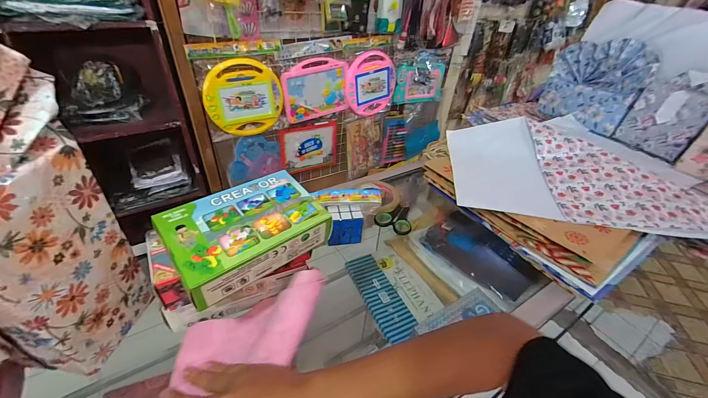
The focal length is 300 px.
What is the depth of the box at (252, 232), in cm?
31.5
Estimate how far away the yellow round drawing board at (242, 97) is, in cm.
113.3
